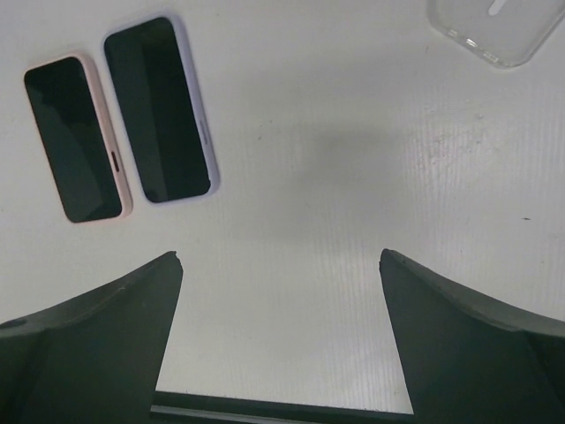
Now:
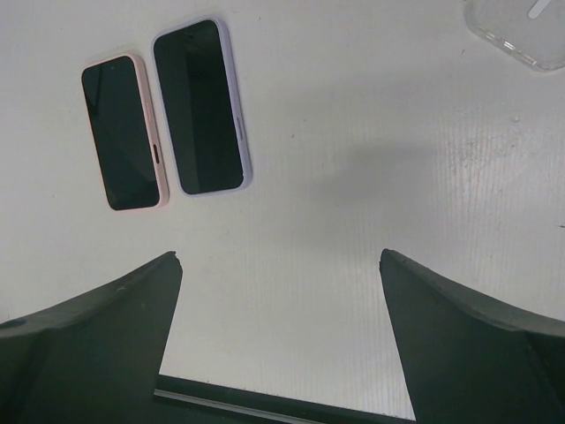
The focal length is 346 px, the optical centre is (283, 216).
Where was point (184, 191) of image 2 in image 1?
[149, 199]
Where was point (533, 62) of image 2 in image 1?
[495, 59]
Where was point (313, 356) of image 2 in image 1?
[293, 358]
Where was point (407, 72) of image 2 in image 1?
[373, 70]
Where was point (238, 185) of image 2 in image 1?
[206, 192]
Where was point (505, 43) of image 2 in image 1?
[467, 41]
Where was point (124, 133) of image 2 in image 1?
[77, 141]
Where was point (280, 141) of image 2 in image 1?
[246, 144]
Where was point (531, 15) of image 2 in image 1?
[491, 12]
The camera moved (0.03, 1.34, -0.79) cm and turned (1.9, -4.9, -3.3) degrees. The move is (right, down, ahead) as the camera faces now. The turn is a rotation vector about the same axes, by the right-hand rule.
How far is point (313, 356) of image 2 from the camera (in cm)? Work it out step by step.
Same point in image 1: (293, 358)
Lens distortion: small
Corrected for the turn = (293, 358) rotated by (-1.9, 4.9, 3.3) degrees = (314, 374)
Parallax in y = 374 − 356 = 18 px
Pixels from centre = 374 − 216 = 158 px
Depth = (focal length × move down − pixels from centre × move ahead) ÷ parallax = (346 × 1.34 − 158 × (-0.79)) ÷ 18 = (463.64 − (-124.82)) ÷ 18 = 588.46 ÷ 18 = 32.7 cm
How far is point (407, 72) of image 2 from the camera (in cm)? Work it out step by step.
Same point in image 1: (373, 70)
Lens distortion: small
Corrected for the turn = (373, 70) rotated by (-1.9, 4.9, 3.3) degrees = (412, 86)
Parallax in y = 86 − 72 = 14 px
Pixels from centre = 86 − 216 = -130 px
Depth = (focal length × move down − pixels from centre × move ahead) ÷ parallax = (346 × 1.34 − (-130) × (-0.79)) ÷ 14 = (463.64 − 102.7) ÷ 14 = 360.94 ÷ 14 = 25.8 cm
